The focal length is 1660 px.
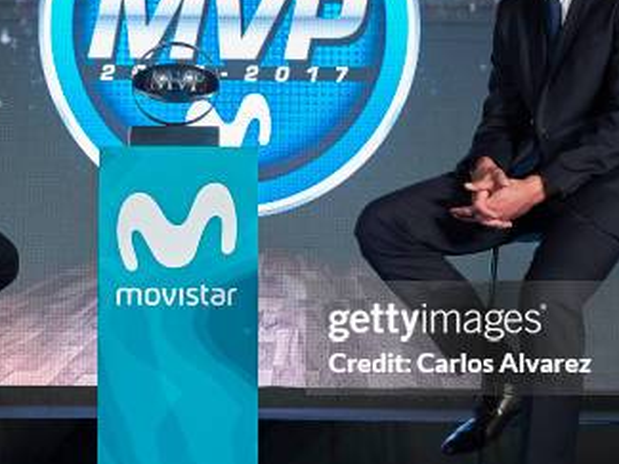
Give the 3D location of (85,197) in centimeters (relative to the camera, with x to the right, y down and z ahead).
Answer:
(-78, -12, 570)

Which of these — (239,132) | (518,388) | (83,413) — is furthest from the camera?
(239,132)

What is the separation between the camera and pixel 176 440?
4.04 meters

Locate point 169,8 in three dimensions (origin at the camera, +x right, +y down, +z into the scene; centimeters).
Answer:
(-48, -77, 570)

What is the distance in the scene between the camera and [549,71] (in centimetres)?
408

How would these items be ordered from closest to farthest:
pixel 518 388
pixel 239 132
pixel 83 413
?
pixel 518 388
pixel 83 413
pixel 239 132

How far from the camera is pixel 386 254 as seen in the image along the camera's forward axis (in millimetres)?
4093

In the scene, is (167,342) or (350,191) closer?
(167,342)

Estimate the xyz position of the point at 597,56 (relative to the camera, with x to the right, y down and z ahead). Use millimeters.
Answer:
(681, -418, 3987)

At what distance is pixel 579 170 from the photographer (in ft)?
12.5

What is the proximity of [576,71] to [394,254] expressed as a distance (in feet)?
2.03

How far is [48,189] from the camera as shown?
5682mm

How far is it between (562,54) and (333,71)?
5.93 ft

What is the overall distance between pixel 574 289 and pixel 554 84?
1.75 feet

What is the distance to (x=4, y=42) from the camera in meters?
5.66

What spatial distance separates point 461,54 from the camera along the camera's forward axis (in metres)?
5.74

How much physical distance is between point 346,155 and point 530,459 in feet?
7.22

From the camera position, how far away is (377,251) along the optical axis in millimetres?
4099

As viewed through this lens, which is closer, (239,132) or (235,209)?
(235,209)

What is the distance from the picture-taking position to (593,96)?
4010 mm

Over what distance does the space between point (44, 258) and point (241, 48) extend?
99 cm

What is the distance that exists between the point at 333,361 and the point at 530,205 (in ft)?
5.87

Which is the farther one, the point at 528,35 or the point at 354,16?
the point at 354,16
